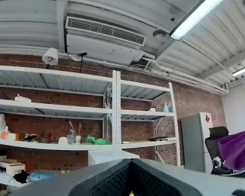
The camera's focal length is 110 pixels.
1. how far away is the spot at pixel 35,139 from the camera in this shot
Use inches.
40.5 inches
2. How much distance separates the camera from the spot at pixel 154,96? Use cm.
218.1 centimeters
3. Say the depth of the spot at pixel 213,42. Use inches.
77.9 inches
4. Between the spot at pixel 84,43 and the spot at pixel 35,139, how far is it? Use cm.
156.7 centimeters
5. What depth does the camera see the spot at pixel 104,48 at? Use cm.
191.0 centimeters
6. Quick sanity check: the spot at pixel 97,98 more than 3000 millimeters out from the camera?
nope
